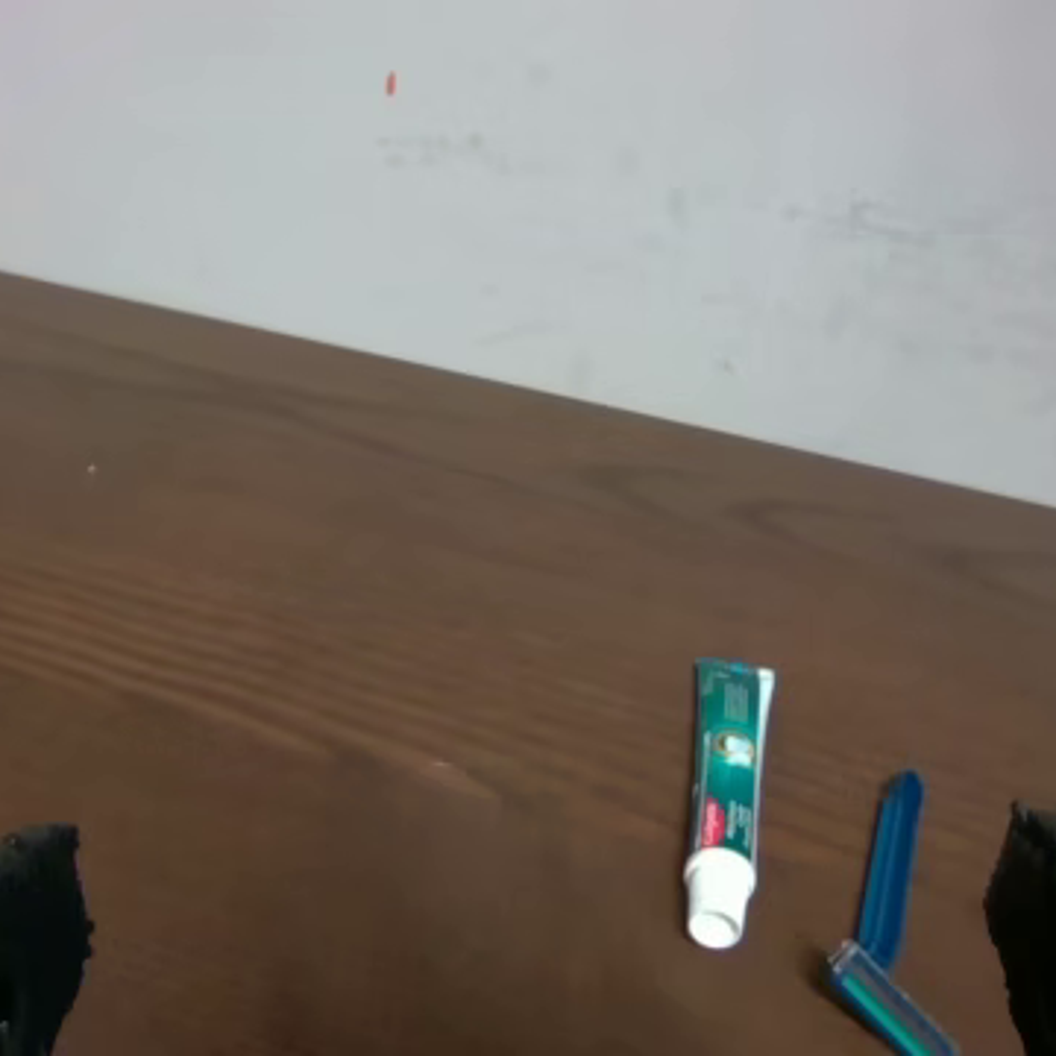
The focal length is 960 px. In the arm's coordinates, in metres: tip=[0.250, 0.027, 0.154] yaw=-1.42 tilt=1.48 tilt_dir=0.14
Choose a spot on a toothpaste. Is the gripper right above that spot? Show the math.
Toothpaste: at (728, 799)
Going straight down, the gripper lands: below the image
Gap right in the image ≈ 0.096 m
Gap up in the image ≈ 0.158 m
Image right, in the arm's axes = (cos(yaw), sin(yaw)) = (cos(-1.42), sin(-1.42)) = (0.150, -0.989)
Image up, in the arm's axes = (-sin(yaw), cos(yaw)) = (0.989, 0.150)
Move = gap right * image right + gap up * image up = 0.096 * (0.150, -0.989) + 0.158 * (0.989, 0.150) = (0.171, -0.071) m
Target = tip + move = (0.250, 0.027) + (0.171, -0.071) = (0.421, -0.044) m
Distance to move = sqrt(0.171^2 + (-0.071)^2) = 0.185 m
Lined up (within 0.02 m)? 0.185 >= 0.02, so no
